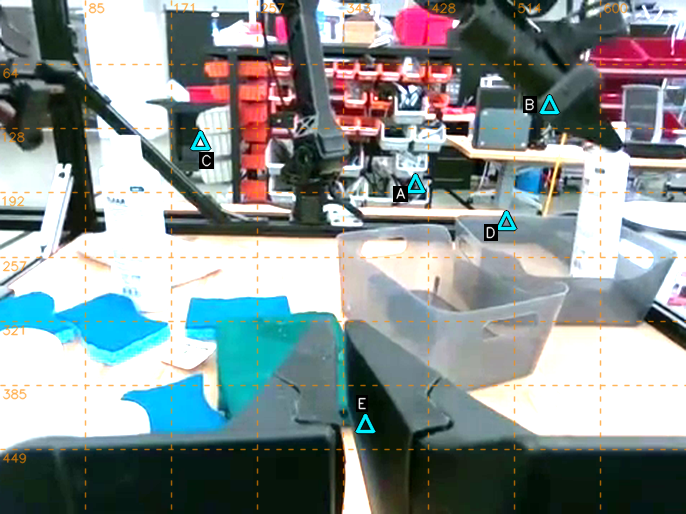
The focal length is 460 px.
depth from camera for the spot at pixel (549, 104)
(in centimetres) 48 cm.
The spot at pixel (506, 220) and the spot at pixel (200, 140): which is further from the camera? The spot at pixel (200, 140).
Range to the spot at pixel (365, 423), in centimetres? 8 cm.
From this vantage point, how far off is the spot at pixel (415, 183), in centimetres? 229 cm.
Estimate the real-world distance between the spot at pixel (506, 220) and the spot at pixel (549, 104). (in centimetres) 16 cm.
